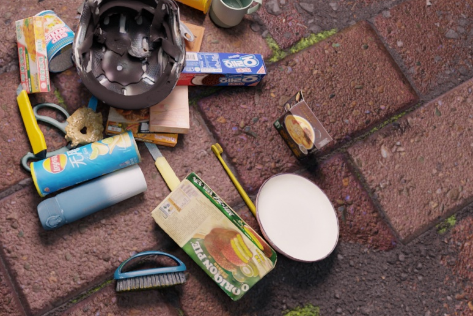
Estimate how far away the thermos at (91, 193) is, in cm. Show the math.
Opposite edges: (39, 219), (143, 175)
True span across the line of sight ≈ 22.7 cm
Span in the image = √((143 − 39)² + (219 − 175)²) = 113 px
Focal length ≈ 560 px
Depth = focal length × true span / span in the image = 560 × 22.7 / 113 = 112.5 cm
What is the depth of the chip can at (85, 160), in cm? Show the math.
Opposite edges: (33, 181), (137, 146)
True span across the line of sight ≈ 21.9 cm
Span in the image = √((137 − 33)² + (181 − 146)²) = 110 px
Depth = focal length × true span / span in the image = 560 × 21.9 / 110 = 111.5 cm
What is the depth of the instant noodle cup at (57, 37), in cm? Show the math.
Opposite edges: (47, 9), (63, 71)
True span across the line of sight ≈ 13.7 cm
Span in the image = √((63 − 47)² + (71 − 9)²) = 64 px
Depth = focal length × true span / span in the image = 560 × 13.7 / 64 = 119.9 cm
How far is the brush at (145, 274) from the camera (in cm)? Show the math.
Opposite edges: (113, 274), (186, 266)
True span across the line of sight ≈ 14.3 cm
Span in the image = √((186 − 113)² + (274 − 266)²) = 73 px
Depth = focal length × true span / span in the image = 560 × 14.3 / 73 = 109.7 cm
